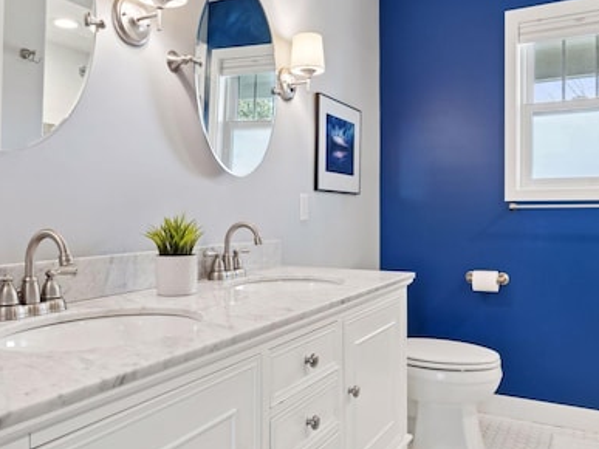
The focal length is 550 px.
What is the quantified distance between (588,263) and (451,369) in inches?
37.2

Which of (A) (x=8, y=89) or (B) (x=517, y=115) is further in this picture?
(B) (x=517, y=115)

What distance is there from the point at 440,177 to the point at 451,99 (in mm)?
416

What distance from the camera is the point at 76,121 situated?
132cm

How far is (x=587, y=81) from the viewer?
2.69m

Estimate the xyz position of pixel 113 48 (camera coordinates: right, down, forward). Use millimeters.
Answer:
(-487, -461, 1412)

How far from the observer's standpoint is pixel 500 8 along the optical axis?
280cm

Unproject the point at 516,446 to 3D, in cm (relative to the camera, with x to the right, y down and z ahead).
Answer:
(95, 97, 246)

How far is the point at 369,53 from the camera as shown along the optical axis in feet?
9.82

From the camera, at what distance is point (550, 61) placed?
277 cm

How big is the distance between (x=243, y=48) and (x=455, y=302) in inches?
69.6

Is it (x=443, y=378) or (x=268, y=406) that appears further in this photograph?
(x=443, y=378)

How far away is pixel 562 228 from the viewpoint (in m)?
2.68

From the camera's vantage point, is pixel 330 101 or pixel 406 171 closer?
pixel 330 101

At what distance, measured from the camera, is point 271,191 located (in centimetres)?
212

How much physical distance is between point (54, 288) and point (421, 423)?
5.71ft

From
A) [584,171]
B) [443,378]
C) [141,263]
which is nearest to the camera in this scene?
[141,263]

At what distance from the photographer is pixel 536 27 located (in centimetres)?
272

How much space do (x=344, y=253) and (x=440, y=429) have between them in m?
0.89

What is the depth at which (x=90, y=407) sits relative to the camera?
0.68m

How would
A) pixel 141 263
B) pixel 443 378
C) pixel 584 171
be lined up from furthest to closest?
pixel 584 171 > pixel 443 378 > pixel 141 263

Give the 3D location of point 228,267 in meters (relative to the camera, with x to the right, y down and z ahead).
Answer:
(-0.22, 0.13, 1.72)

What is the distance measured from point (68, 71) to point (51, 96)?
0.27ft
